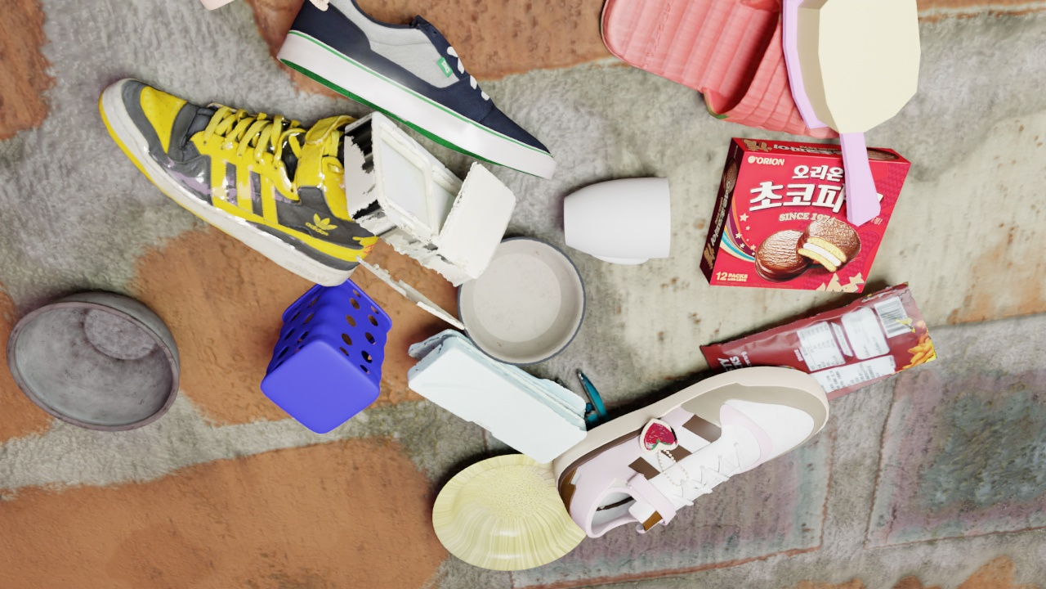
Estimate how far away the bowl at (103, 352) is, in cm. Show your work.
Opposite edges: (7, 361), (179, 361)
Actual size parallel to the image plane ≈ 16.1 cm
Size in the image = 179 - 7 = 172 px
Focal length ≈ 750 px
Distance = focal length * actual size / size in the image = 750 * 16.1 / 172 = 70.2 cm
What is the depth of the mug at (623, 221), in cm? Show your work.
Opposite edges: (563, 221), (670, 221)
Actual size parallel to the image plane ≈ 9.7 cm
Size in the image = 670 - 563 = 107 px
Distance = focal length * actual size / size in the image = 750 * 9.7 / 107 = 68.0 cm
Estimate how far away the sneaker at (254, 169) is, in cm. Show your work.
Opposite edges: (103, 92), (373, 245)
Actual size parallel to the image plane ≈ 25.0 cm
Size in the image = sqrt((373 - 103)^2 + (245 - 92)^2) = 310 px
Distance = focal length * actual size / size in the image = 750 * 25.0 / 310 = 60.5 cm
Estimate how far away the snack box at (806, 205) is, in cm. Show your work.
Opposite edges: (711, 214), (890, 214)
Actual size parallel to the image plane ≈ 16.7 cm
Size in the image = 890 - 711 = 179 px
Distance = focal length * actual size / size in the image = 750 * 16.7 / 179 = 70.0 cm
